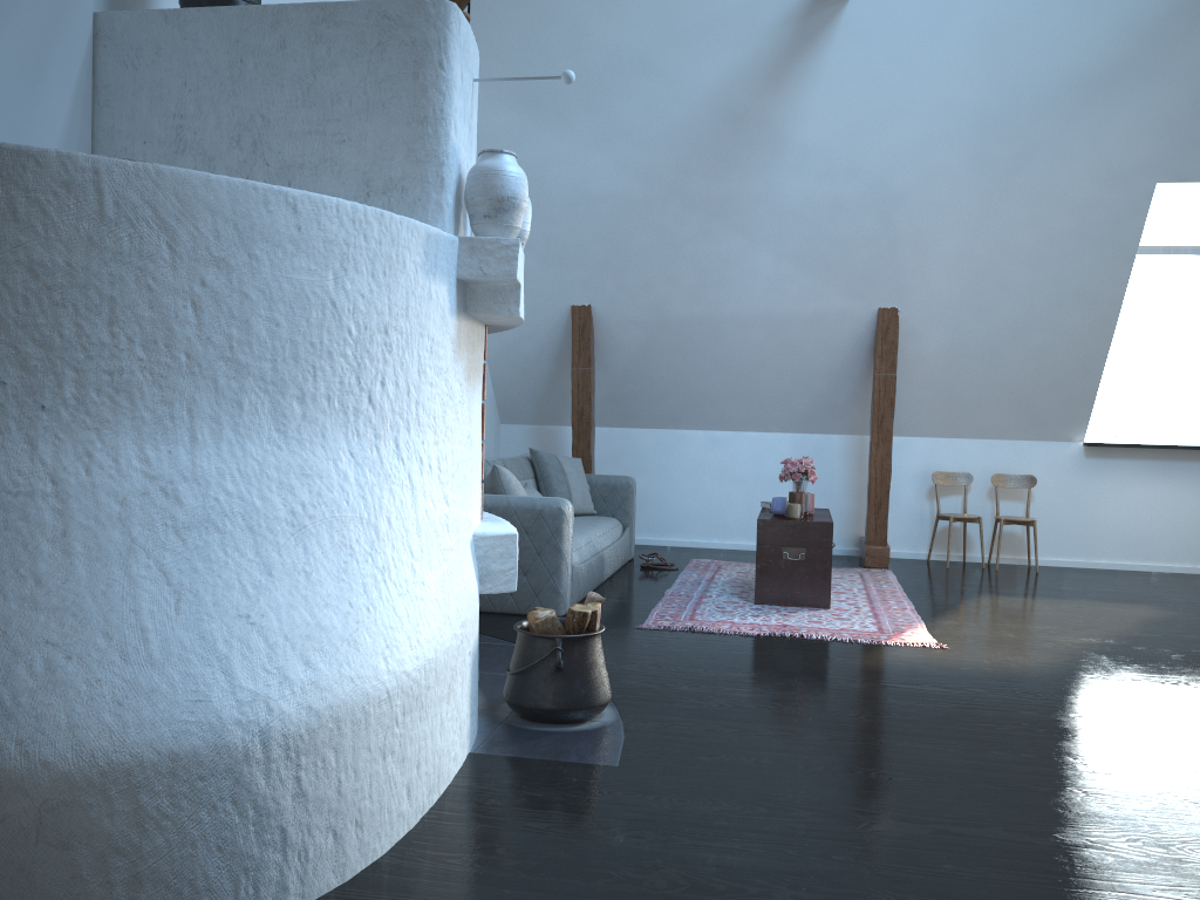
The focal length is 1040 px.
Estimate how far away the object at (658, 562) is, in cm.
720.2
